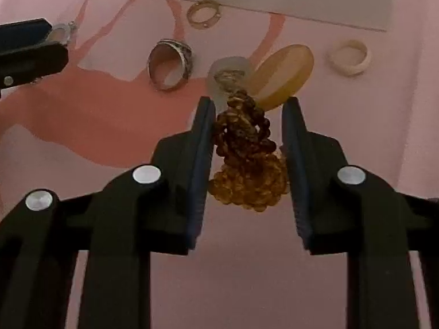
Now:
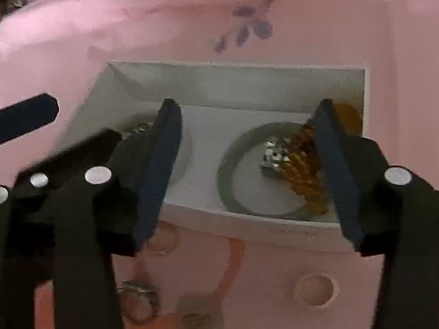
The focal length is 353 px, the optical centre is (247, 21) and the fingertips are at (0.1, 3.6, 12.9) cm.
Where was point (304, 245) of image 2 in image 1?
[341, 19]
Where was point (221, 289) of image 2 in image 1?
[259, 52]
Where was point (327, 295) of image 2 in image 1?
[361, 57]
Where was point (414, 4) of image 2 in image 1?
out of view
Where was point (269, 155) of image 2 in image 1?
out of view
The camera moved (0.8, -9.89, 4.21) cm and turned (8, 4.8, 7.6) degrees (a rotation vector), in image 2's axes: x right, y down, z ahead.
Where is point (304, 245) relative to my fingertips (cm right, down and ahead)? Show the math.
Same point in image 1: (341, 19)
Lens distortion: too large to triangulate
Estimated depth ≈ 15.2 cm
Right of the camera ≈ 2.9 cm
Down from the camera ≈ 11.4 cm
Offset = (right, down, depth) - fingertips = (2.9, 11.4, 15.2) - (0.1, 3.6, 12.9) = (2.8, 7.8, 2.3) cm
Would closing now pinch that exact spot? no
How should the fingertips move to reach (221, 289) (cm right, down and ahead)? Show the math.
Same point in image 1: (259, 52)
Lens distortion: too large to triangulate
Estimated depth ≈ 14.9 cm
Right of the camera ≈ -1.4 cm
Down from the camera ≈ 14.5 cm
Offset = (right, down, depth) - fingertips = (-1.4, 14.5, 14.9) - (0.1, 3.6, 12.9) = (-1.5, 10.9, 2.0) cm
Would closing now pinch that exact spot? no
